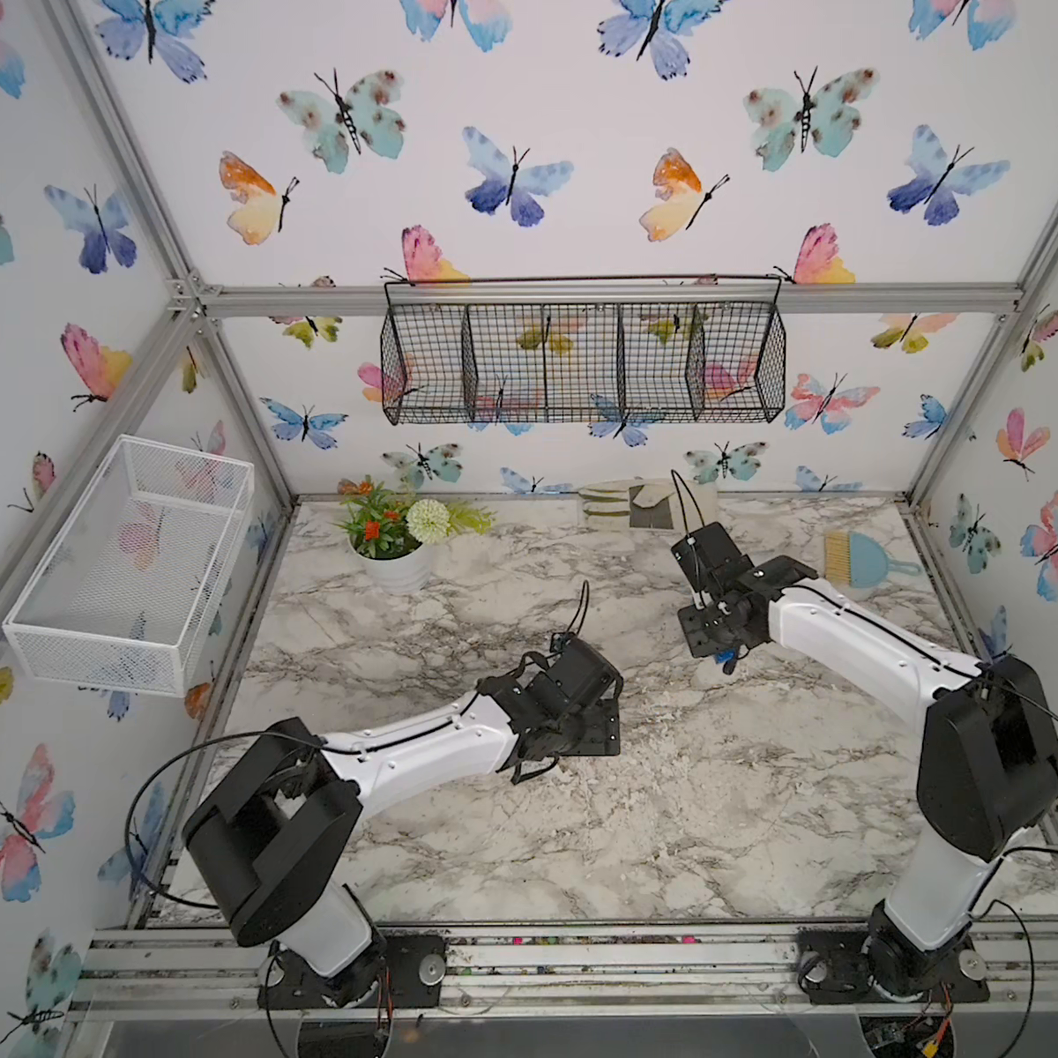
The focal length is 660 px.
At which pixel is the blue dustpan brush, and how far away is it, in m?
(852, 559), 1.138 m
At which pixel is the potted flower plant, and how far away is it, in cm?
(378, 523), 97.7 cm
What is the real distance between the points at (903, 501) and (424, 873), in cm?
105.1
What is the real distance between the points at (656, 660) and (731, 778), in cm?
20.4
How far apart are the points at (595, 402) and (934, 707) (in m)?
0.777
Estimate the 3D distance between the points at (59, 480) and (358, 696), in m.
0.457
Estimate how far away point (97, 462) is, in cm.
71.6
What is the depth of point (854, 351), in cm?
105.1
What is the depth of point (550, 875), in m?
0.826
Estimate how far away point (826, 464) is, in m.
1.212
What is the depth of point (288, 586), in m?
1.108
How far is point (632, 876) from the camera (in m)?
0.825
